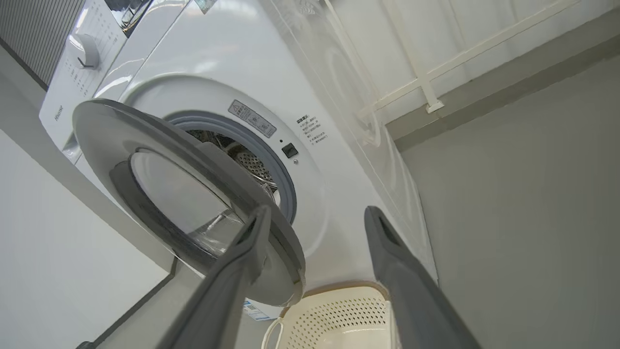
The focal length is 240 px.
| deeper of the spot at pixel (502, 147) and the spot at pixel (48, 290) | The spot at pixel (48, 290) |
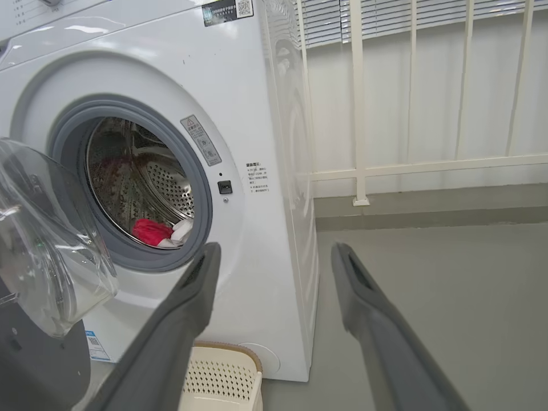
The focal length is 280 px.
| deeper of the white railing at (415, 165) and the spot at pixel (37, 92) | The white railing at (415, 165) |
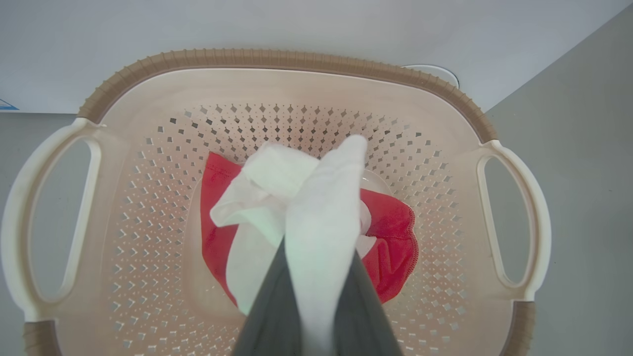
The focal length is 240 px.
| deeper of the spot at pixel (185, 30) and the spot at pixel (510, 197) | The spot at pixel (510, 197) |
